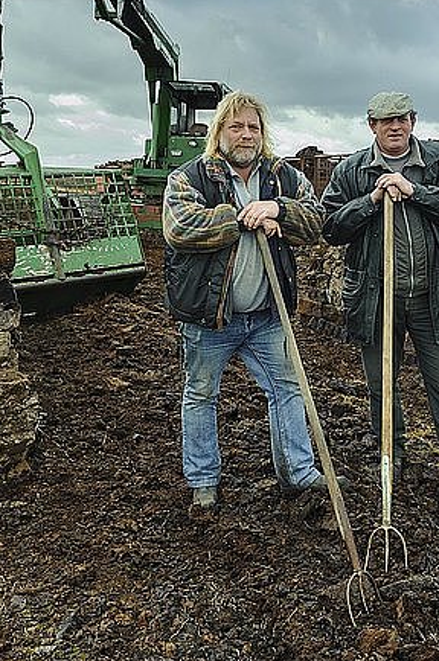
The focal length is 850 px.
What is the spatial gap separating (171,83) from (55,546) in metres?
9.31

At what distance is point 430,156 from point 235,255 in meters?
1.04

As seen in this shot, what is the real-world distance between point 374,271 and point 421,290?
0.23 meters

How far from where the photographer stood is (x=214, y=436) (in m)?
4.04

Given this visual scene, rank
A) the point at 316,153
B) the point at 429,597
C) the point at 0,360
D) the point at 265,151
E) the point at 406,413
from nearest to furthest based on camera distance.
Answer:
the point at 429,597, the point at 265,151, the point at 0,360, the point at 406,413, the point at 316,153

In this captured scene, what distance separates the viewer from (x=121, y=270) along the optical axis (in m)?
7.68

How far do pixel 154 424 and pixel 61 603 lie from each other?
198 cm

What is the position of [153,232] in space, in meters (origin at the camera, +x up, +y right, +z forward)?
(1.38, -0.93, 11.97)

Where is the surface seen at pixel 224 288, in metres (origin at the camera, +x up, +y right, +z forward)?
(0.18, 0.02, 3.69)

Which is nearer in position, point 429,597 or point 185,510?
point 429,597

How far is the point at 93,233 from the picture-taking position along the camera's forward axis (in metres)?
7.52

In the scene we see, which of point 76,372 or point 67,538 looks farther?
point 76,372

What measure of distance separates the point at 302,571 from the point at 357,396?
2633 mm

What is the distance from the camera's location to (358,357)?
23.6 feet

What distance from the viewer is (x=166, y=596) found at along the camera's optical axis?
341cm

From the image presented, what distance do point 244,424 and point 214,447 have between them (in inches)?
48.0

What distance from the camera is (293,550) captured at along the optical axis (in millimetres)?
3676

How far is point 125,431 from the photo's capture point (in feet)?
16.9

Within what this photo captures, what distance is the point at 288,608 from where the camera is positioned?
3.26 metres

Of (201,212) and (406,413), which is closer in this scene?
(201,212)

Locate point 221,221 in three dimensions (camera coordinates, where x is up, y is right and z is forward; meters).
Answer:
(0.45, 0.01, 3.56)

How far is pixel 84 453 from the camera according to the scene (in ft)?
15.8

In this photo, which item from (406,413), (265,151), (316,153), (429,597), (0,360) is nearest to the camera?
(429,597)
